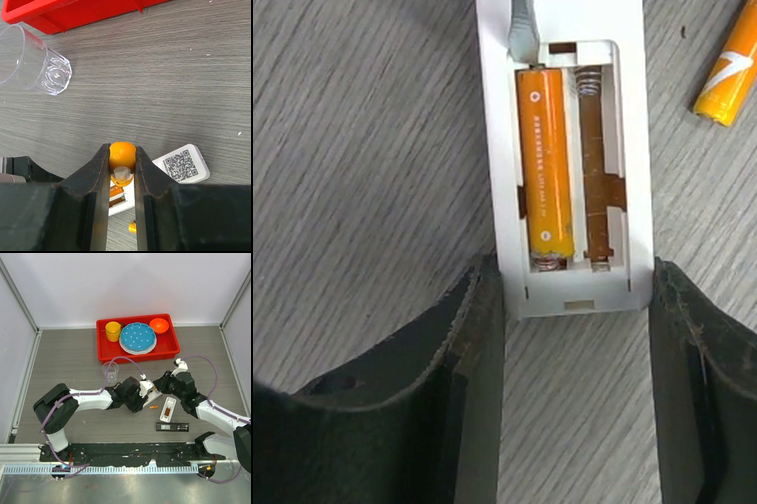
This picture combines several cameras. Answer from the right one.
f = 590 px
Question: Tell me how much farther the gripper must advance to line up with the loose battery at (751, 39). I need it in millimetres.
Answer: About 38 mm along the axis.

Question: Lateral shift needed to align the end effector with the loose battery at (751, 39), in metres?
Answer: Around 0.042 m right.

